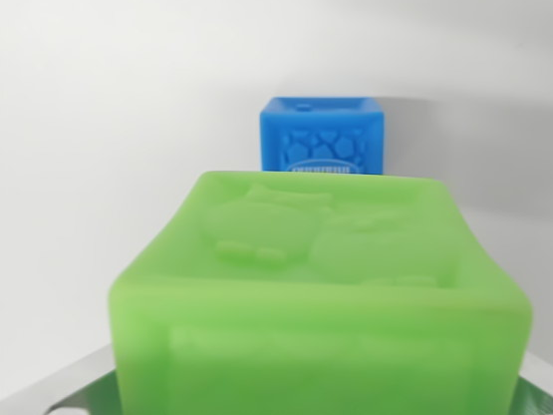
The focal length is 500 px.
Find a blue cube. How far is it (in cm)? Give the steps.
Pixel: (311, 134)
Edges: (261, 135), (383, 135)
Size in the image = 383 − 261 = 122 px
Physical size ≈ 5.3 cm
Depth = focal length × physical size ÷ size in the image = 500 × 5.3 ÷ 122 = 21.7 cm
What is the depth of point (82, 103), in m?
0.268
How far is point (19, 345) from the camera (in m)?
0.310
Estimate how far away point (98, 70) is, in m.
0.264
